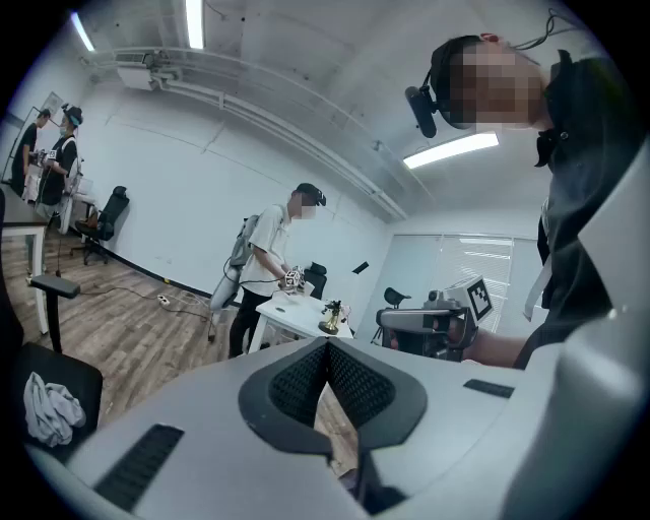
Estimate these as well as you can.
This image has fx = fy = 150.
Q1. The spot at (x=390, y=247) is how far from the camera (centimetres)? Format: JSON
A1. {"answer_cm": 280.4}

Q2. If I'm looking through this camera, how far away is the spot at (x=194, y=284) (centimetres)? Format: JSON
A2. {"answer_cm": 184.9}

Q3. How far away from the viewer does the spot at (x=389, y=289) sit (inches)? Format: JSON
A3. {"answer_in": 53.9}

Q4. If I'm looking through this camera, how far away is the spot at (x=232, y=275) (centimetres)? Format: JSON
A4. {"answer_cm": 106.0}

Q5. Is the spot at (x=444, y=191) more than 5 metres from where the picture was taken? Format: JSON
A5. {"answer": false}

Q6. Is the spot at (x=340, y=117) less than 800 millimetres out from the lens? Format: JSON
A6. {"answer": false}

